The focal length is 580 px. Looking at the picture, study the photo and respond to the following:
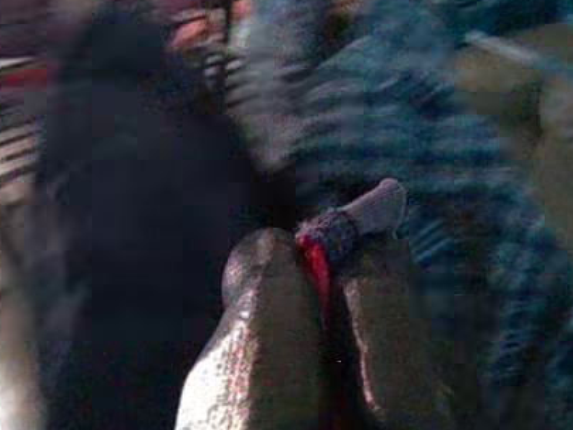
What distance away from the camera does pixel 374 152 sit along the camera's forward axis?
0.196 meters

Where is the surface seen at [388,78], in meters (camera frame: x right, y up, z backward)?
(0.036, 0.048, -0.202)

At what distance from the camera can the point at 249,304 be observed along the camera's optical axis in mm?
69

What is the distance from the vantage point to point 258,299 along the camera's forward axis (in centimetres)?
6.9

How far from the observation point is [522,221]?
0.210 m

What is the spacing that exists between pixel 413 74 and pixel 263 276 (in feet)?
0.491

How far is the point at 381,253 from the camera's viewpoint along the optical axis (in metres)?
0.081

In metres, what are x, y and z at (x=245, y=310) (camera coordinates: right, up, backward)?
(-0.005, -0.011, -0.068)

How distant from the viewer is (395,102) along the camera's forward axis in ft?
0.650

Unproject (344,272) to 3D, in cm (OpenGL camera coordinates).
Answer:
(0.8, -0.8, -7.8)

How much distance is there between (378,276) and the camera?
0.075 meters

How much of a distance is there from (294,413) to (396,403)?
0.010 metres

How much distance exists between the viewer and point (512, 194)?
20.9 centimetres

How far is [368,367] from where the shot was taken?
6.2 centimetres
